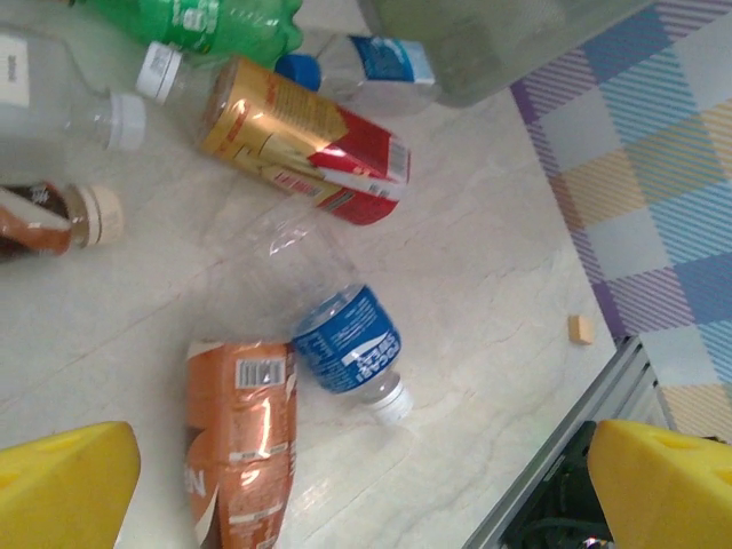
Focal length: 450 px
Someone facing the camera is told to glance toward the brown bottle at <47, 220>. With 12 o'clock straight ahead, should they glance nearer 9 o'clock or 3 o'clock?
3 o'clock.
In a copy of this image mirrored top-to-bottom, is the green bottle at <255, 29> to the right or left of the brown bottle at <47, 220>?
Right.
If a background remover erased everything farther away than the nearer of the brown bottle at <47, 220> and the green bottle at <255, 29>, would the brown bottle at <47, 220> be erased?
No.
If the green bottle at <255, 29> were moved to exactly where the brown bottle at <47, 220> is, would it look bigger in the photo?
Yes.
